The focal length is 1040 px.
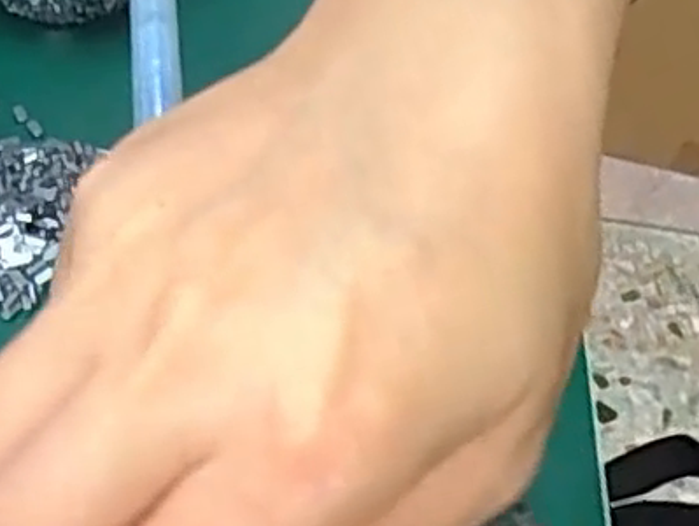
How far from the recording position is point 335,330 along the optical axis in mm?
146

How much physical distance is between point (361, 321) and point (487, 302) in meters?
0.02

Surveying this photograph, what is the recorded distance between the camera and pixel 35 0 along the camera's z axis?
40.1 centimetres

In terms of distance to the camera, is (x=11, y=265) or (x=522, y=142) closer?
(x=522, y=142)

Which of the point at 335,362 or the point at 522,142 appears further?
the point at 522,142

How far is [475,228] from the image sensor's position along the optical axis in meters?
0.16

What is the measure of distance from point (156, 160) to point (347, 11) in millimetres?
46

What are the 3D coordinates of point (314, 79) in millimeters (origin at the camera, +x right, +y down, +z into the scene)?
(-6, -30, 173)

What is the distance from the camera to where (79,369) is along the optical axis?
156mm

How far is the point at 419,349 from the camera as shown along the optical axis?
14.9cm

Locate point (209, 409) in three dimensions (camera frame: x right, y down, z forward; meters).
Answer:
(-0.019, 0.020, 0.144)

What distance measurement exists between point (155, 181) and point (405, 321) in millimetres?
46

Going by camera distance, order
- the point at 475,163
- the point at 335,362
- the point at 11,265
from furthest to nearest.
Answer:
the point at 11,265 > the point at 475,163 > the point at 335,362

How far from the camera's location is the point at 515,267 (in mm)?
161

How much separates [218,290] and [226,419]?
0.73 inches

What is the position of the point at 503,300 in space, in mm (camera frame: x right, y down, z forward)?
(22, 5, 158)

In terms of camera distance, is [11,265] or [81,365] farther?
[11,265]

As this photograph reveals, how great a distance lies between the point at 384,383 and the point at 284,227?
27 millimetres

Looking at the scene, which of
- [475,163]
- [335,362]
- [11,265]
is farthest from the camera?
[11,265]

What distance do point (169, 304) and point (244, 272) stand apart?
0.46 inches

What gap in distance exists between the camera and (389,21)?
185mm

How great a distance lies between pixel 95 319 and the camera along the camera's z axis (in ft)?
0.51

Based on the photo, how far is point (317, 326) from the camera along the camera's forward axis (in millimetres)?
146
